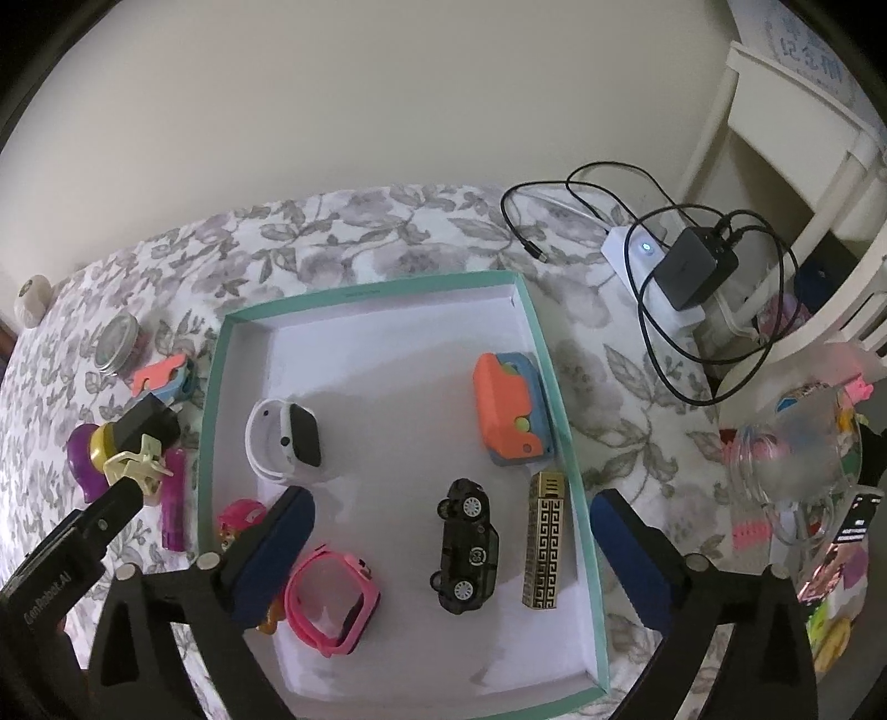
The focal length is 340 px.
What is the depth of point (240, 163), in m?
0.29
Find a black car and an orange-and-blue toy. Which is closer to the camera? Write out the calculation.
Black car: at (465, 546), depth ≈ 15.7 cm
Orange-and-blue toy: at (507, 410), depth ≈ 19.8 cm
Compare the depths: 15.7 < 19.8
Closer to the camera: black car
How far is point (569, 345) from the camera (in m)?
0.24
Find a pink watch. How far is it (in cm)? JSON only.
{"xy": [332, 604], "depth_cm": 16.7}
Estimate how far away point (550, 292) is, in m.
0.27
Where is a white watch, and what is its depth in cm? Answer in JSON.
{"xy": [283, 443], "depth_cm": 17.3}
